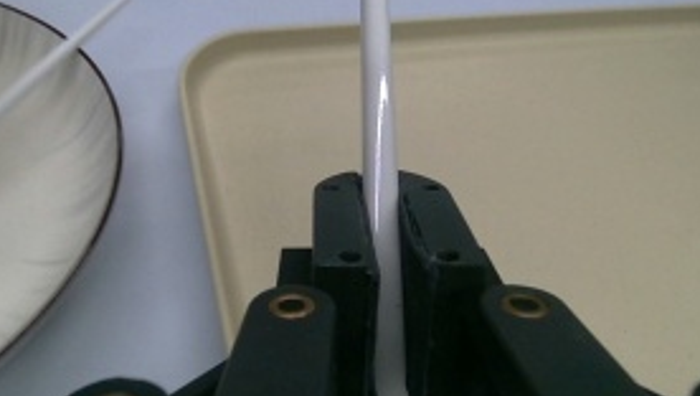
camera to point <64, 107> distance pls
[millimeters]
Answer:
192
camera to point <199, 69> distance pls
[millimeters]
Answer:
229
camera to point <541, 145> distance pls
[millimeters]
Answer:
245
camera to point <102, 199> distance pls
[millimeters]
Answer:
159
